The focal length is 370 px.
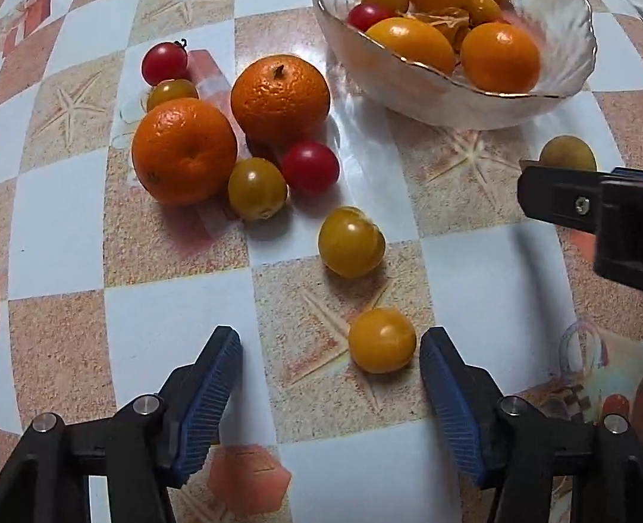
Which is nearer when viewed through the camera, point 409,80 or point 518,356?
point 409,80

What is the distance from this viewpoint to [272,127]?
0.388ft

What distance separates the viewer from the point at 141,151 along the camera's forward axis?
0.107 m

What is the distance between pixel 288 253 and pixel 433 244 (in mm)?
53

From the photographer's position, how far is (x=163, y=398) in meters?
0.080

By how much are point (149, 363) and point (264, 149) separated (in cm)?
9.1

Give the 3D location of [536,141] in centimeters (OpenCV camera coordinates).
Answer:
(9.7, -5.3, 13.9)

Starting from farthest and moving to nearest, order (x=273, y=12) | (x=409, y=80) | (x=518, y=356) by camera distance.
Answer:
(x=273, y=12)
(x=518, y=356)
(x=409, y=80)

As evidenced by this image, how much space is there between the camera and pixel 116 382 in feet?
0.400

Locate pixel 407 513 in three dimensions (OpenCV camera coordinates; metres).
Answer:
(0.031, 0.094, 0.111)

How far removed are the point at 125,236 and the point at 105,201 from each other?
0.020 meters

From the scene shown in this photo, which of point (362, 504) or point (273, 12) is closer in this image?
point (362, 504)

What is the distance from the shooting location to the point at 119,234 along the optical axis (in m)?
0.134

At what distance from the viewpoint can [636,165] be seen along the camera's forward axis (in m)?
0.133

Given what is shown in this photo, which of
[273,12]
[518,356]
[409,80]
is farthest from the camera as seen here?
[273,12]

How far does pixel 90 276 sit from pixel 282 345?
8.5 cm

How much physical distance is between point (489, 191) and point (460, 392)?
86 millimetres

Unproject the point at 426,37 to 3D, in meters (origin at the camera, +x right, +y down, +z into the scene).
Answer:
(0.038, -0.080, 0.111)

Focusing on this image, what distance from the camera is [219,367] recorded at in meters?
0.099

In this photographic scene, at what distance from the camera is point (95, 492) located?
112 millimetres

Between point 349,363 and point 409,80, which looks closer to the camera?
point 409,80

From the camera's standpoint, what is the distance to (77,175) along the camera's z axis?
13.9cm

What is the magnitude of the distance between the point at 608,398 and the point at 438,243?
106 mm
